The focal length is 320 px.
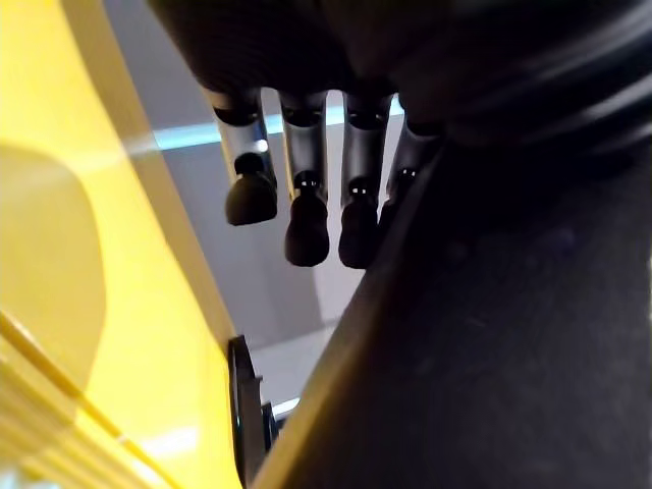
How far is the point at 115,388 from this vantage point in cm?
17.9

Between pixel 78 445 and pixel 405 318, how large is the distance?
0.680ft

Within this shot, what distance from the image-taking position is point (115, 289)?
0.729ft

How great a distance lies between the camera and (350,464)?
0.05 m

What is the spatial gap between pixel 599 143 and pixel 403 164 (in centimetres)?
5.7

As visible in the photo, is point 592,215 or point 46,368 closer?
point 592,215

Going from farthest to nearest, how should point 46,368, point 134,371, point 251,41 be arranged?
point 134,371
point 46,368
point 251,41

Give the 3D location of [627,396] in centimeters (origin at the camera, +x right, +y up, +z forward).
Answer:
(3.8, -1.7, 4.1)

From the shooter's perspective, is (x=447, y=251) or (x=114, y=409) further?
(x=114, y=409)

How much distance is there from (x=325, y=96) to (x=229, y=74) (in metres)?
0.04

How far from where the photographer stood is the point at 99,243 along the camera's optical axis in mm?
226

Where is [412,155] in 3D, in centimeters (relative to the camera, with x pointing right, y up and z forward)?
(2.7, 3.7, 10.9)

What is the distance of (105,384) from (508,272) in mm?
204

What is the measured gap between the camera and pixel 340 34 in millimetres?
67

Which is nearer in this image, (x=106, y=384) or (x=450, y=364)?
(x=450, y=364)

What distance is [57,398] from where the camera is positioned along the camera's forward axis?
14.8 cm

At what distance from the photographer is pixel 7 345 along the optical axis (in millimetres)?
136

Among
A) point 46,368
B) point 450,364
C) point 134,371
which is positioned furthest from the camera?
point 134,371

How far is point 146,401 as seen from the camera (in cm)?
21.0

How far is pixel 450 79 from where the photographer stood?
61 millimetres

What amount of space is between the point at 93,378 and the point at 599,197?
215mm

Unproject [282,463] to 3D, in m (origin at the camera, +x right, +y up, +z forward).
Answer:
(-0.008, -0.034, 0.054)

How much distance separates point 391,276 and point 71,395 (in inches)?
6.27
